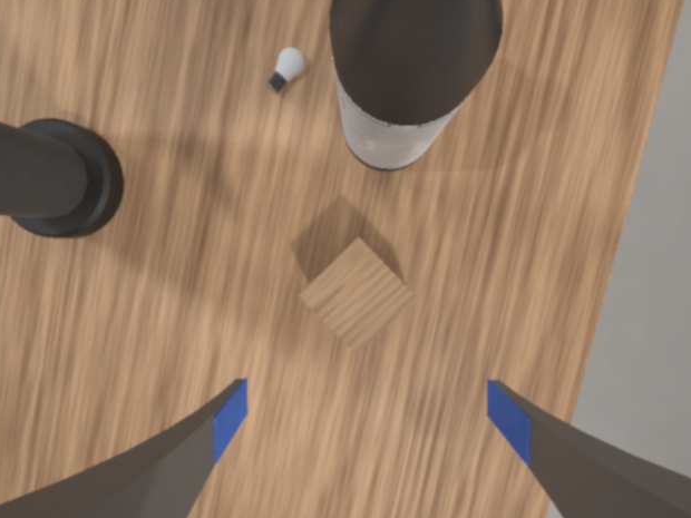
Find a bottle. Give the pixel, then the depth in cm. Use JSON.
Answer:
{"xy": [408, 67], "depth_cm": 13.3}

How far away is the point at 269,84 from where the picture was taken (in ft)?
0.917

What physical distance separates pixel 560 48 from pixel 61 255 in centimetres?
42.1

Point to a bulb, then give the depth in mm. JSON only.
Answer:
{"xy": [285, 69], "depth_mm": 275}

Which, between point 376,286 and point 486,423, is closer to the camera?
point 376,286

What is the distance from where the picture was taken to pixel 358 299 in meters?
0.245

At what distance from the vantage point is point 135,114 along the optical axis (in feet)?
0.976

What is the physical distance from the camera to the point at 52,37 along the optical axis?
0.296 meters

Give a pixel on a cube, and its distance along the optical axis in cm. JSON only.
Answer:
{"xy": [358, 295], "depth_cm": 24.5}

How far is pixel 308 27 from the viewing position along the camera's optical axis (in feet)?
0.947

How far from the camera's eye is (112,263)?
30.5 centimetres

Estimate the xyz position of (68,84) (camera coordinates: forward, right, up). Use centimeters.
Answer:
(29.8, -21.8, 13.8)

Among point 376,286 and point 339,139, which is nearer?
point 376,286

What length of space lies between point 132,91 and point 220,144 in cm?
8.0

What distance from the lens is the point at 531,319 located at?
0.971 ft

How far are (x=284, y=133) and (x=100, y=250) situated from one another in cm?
17.6

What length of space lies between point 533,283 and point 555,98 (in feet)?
0.463

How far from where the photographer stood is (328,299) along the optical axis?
245 mm

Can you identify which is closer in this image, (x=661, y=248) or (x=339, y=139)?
(x=339, y=139)

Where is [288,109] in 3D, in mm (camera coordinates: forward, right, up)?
(293, -44, 116)
